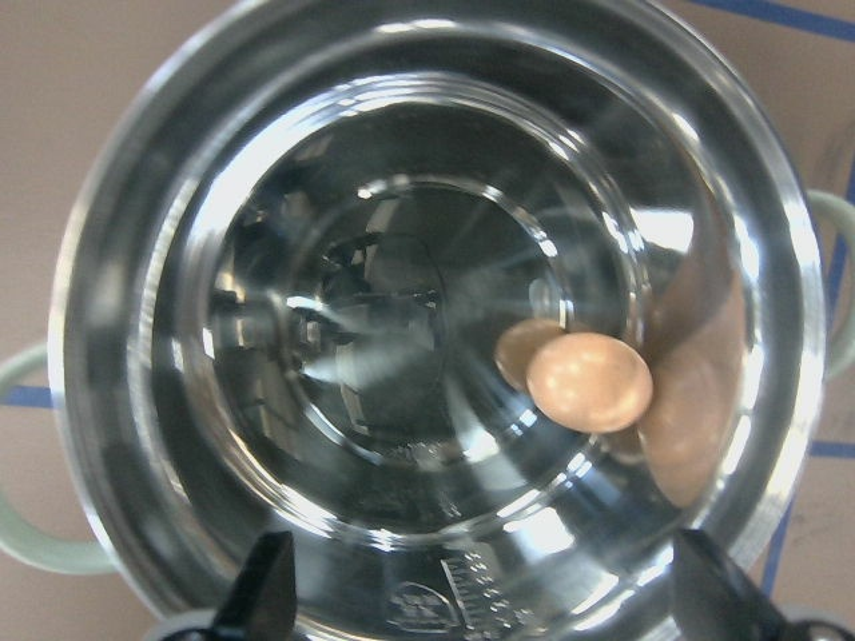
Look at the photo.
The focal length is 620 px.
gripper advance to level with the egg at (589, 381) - 8.9 cm
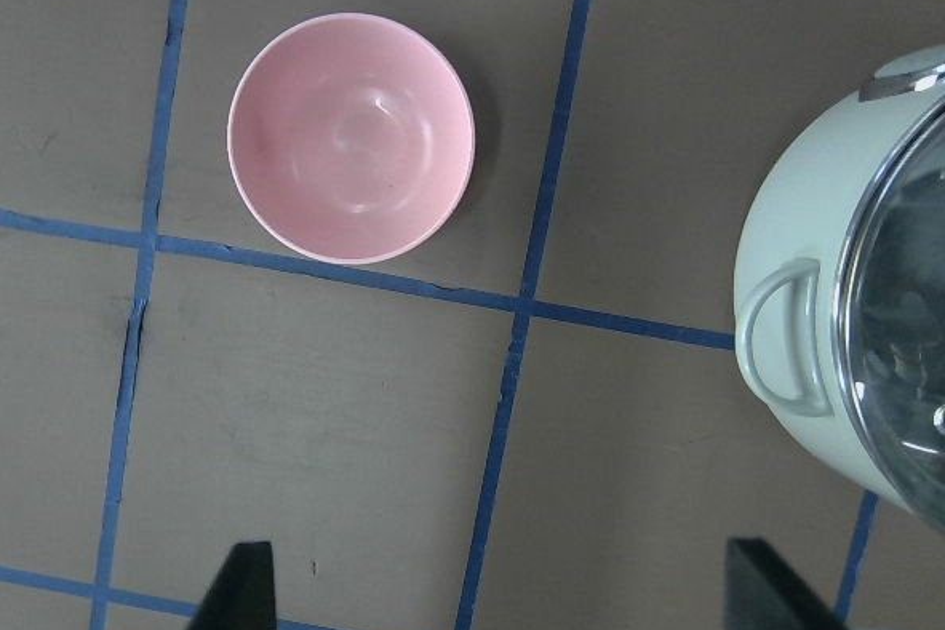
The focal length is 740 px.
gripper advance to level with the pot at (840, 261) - 16.8 cm
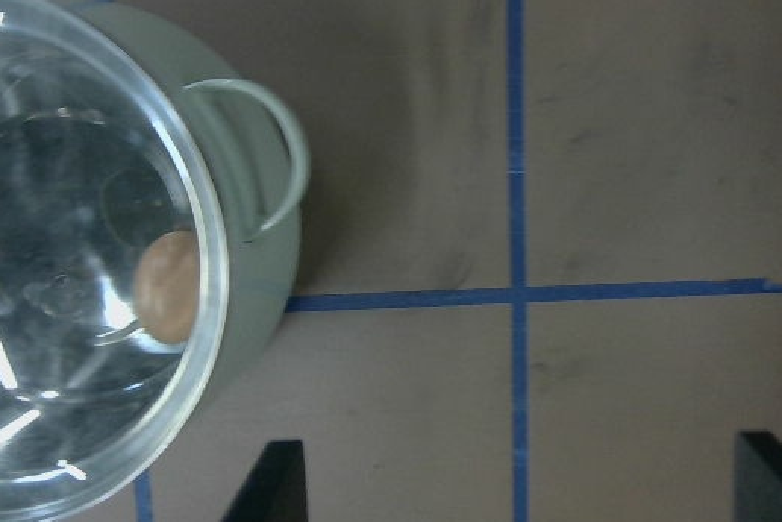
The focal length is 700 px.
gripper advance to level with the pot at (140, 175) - 23.3 cm
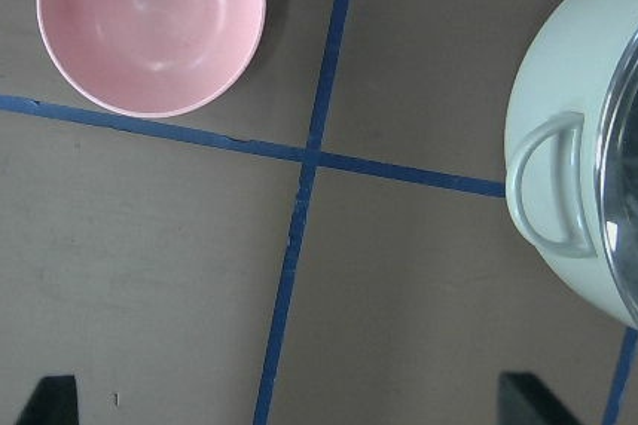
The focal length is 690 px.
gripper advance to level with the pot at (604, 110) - 17.0 cm
